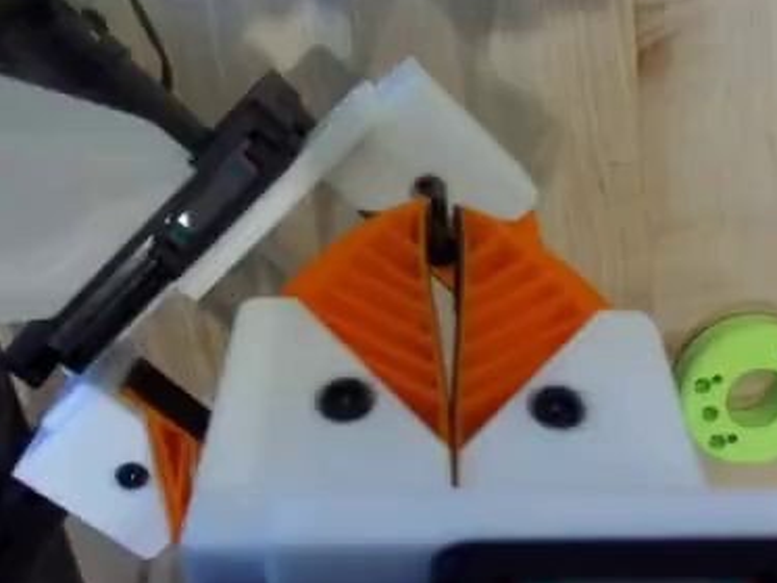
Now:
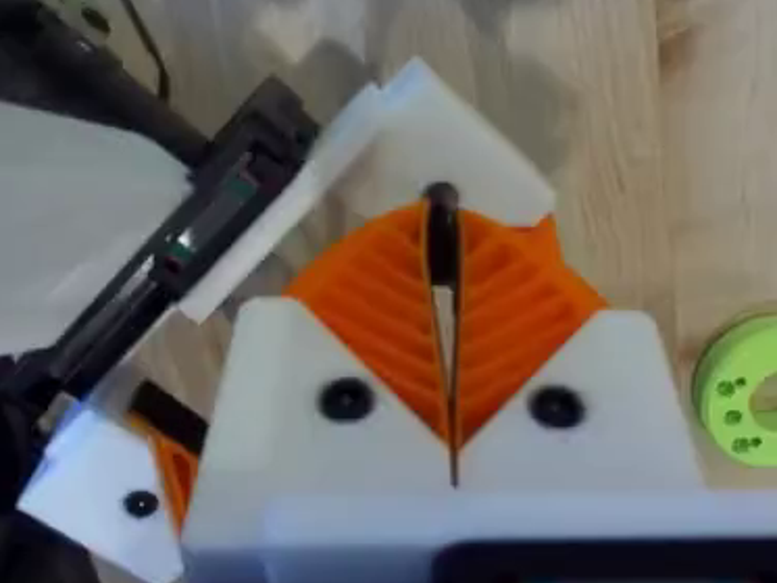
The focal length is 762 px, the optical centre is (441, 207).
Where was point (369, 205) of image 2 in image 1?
[362, 195]
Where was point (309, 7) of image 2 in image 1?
[302, 13]
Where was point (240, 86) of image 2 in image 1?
[237, 83]
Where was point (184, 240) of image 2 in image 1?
[184, 220]
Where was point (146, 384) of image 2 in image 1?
[141, 361]
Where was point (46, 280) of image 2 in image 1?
[62, 246]
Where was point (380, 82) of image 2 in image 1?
[373, 80]
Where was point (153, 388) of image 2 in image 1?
[147, 366]
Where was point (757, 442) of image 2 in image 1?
[733, 438]
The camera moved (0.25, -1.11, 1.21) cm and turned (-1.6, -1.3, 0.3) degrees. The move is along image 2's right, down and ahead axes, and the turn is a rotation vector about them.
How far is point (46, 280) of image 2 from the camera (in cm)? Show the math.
Match in image 1: (62, 246)
Lens distortion: small
Corrected for the turn = (62, 246) rotated by (1.6, 1.3, -0.3) degrees = (84, 226)
Shift in y = 226 - 280 = -54 px
Pixels from centre = 226 - 207 = 19 px
Depth = (focal length * move down - pixels from centre * move ahead) / shift = (762 * (-1.11) - 19 * 1.21) / (-54) = (-845.82 - 22.99) / (-54) = -868.81 / (-54) = 16.1 cm
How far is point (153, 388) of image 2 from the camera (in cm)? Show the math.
Match in image 1: (147, 366)
Lens distortion: small
Corrected for the turn = (147, 366) rotated by (1.6, 1.3, -0.3) degrees = (169, 344)
Shift in y = 344 - 388 = -44 px
Pixels from centre = 344 - 207 = 137 px
Depth = (focal length * move down - pixels from centre * move ahead) / shift = (762 * (-1.11) - 137 * 1.21) / (-44) = (-845.82 - 165.77) / (-44) = -1011.59 / (-44) = 23.0 cm
